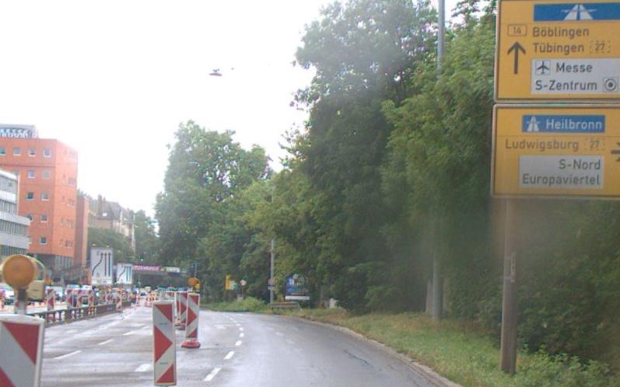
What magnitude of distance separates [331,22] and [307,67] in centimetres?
204

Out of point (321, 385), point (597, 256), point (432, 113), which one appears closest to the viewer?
point (321, 385)

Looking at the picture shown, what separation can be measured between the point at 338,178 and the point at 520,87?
113ft

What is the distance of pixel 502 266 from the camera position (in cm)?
2985

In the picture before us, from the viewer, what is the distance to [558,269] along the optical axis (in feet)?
84.2

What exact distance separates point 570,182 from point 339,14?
1321 inches

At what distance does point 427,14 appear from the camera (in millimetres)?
50411

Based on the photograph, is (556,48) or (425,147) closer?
(556,48)

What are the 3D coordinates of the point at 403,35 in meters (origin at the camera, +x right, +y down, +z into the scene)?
(3.76, -6.04, 50.77)

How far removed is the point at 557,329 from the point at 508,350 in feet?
3.58

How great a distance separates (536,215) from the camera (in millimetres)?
29107

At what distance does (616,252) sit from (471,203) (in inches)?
227

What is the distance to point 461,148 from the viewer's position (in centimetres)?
3111

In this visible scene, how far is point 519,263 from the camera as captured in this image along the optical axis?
30.2 metres

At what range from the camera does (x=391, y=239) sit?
154 feet

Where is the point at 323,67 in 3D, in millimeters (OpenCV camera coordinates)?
(571, -4909, 51885)

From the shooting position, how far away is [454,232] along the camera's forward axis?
29.6 meters

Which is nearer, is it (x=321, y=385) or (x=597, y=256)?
(x=321, y=385)

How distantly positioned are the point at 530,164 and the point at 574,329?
685cm

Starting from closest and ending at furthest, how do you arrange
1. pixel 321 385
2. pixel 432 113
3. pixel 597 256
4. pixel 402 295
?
pixel 321 385 < pixel 597 256 < pixel 432 113 < pixel 402 295

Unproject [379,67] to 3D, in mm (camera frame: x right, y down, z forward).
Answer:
(2816, -4835, 51079)

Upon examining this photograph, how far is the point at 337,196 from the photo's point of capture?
5644cm

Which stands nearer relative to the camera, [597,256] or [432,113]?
[597,256]
